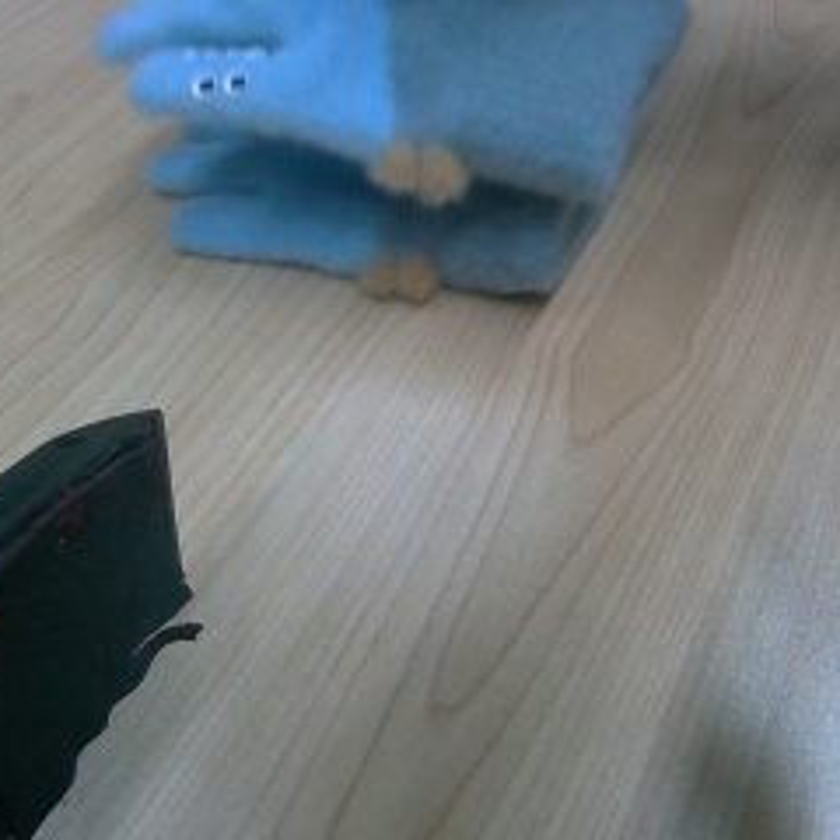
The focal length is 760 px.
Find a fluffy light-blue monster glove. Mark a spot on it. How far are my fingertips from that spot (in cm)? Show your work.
Where the fingertips would meet: at (530, 471), depth: about 11.4 cm
Fluffy light-blue monster glove: at (453, 92), depth: about 14.9 cm
Ahead = object depth - fingertip depth = 14.9 - 11.4 = 3.5 cm
Right of the fingertips: about -1.2 cm
Down from the fingertips: about -7.2 cm
Distance = sqrt(ahead^2 + right^2 + down^2) = sqrt(3.5^2 + (-1.2)^2 + (-7.2)^2) = 8.1 cm
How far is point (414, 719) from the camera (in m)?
0.121
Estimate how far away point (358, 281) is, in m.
0.186
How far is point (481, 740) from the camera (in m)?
0.119
